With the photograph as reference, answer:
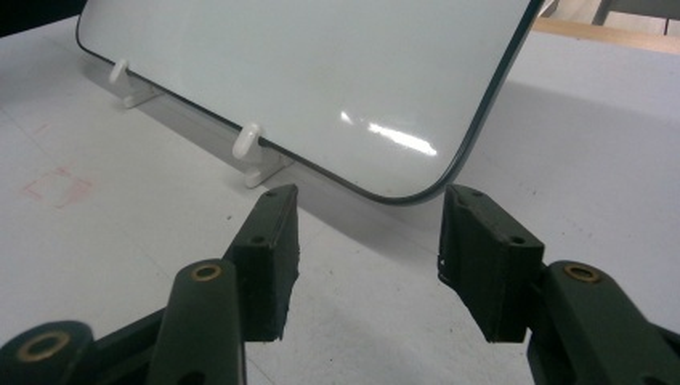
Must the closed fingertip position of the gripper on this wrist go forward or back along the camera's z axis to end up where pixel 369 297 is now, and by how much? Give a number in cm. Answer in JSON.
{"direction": "forward", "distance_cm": 5.1}

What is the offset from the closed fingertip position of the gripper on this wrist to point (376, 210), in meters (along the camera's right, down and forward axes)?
(0.012, 0.004, 0.088)

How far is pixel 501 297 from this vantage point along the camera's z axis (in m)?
0.074

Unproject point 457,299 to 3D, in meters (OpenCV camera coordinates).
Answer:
(0.054, 0.049, 0.159)

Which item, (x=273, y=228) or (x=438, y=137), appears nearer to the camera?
(x=273, y=228)

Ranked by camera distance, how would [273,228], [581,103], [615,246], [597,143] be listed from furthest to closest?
[581,103] → [597,143] → [615,246] → [273,228]

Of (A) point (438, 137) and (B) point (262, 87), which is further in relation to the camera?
(B) point (262, 87)

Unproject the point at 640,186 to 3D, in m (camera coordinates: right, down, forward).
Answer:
(0.172, -0.003, 0.198)

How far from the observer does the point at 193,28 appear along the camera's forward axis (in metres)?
0.251

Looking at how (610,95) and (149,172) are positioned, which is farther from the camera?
(610,95)

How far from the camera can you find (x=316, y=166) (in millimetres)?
185

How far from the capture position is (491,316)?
0.077 meters

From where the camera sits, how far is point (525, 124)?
0.805 feet

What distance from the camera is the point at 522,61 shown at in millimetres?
309

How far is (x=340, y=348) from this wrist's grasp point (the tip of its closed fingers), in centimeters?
7.0

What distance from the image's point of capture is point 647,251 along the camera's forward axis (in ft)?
0.555

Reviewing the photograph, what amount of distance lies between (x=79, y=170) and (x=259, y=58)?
0.508ft

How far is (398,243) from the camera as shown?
0.184m

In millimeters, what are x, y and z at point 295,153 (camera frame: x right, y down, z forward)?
(-24, -21, 191)

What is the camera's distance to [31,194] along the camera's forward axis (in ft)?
0.761

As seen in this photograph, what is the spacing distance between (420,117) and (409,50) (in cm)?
3.5

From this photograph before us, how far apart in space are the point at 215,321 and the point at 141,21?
0.314 metres

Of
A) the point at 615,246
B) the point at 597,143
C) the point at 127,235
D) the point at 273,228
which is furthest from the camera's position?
the point at 597,143

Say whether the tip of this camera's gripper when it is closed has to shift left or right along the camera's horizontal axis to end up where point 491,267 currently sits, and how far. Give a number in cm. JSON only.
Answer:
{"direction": "right", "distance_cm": 2.4}

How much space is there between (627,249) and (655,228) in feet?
0.076

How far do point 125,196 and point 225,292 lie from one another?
199 millimetres

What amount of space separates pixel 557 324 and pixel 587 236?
5.72 inches
